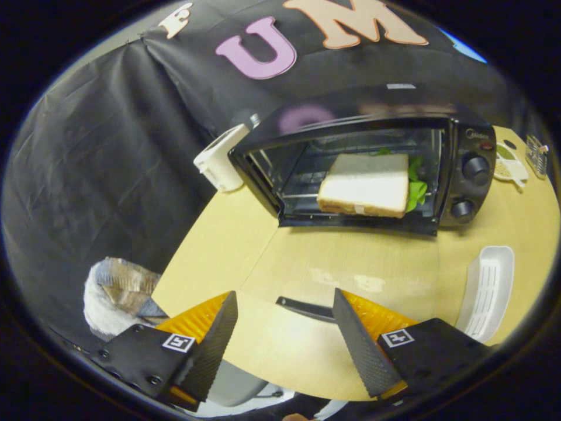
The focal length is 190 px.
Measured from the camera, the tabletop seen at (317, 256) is 29 centimetres away.
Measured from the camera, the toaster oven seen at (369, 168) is 23 centimetres away.
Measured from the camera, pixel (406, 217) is 23 centimetres away.
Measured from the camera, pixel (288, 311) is 24 centimetres away.
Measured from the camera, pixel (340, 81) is 46 centimetres away.
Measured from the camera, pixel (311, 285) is 26 centimetres away.
